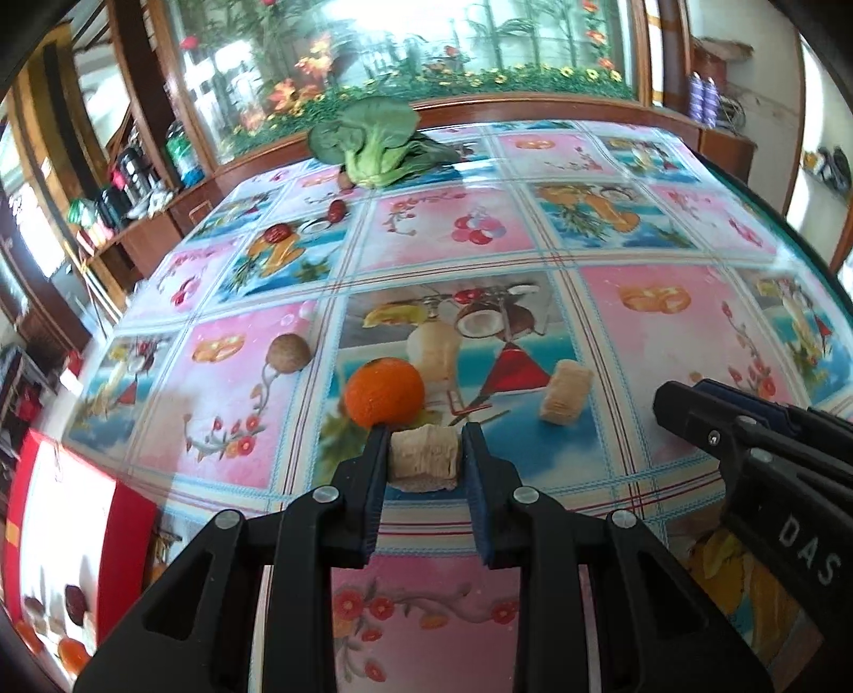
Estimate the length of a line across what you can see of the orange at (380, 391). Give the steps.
True size ~ 3.4 cm
Edges: (343, 395), (424, 388)
Size in the image = sqrt((424 - 343)**2 + (395 - 388)**2) = 81 px
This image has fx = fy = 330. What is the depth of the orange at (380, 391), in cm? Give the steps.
Distance = focal length * true size / size in the image = 330 * 3.4 / 81 = 13.9 cm
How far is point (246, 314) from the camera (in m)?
0.22
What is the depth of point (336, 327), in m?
0.19
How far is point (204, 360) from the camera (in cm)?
19.5
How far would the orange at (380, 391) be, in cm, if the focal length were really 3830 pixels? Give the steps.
Distance = focal length * true size / size in the image = 3830 * 3.4 / 81 = 160.8 cm
